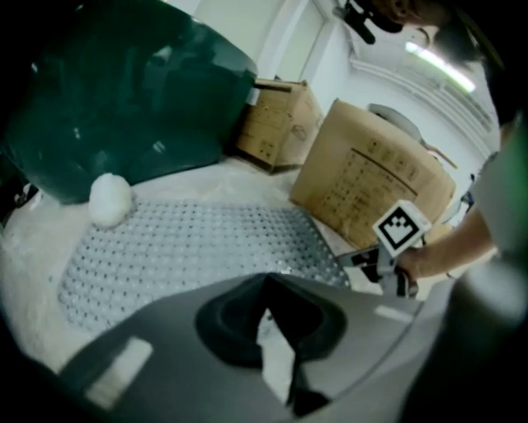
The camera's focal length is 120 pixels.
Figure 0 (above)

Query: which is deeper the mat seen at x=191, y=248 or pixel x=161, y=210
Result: Pixel x=161, y=210.
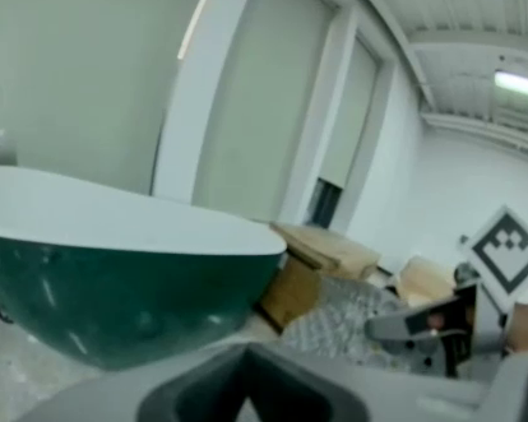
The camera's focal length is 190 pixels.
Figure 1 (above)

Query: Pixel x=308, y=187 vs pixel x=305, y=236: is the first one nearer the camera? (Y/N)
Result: N.
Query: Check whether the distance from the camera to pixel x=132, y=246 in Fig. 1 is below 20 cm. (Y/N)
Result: N.
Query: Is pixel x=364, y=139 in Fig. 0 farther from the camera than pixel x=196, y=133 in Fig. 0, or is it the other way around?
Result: Pixel x=196, y=133 in Fig. 0.
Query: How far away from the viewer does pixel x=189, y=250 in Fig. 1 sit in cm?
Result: 43.2 cm.
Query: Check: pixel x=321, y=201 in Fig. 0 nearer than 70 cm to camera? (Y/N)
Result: Y.
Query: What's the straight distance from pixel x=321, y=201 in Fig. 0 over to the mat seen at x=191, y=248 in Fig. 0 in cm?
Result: 46.5 cm.
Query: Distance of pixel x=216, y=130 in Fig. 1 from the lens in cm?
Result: 115.4 cm.
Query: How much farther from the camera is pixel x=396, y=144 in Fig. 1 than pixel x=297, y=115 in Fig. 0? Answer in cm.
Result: 160.0 cm.
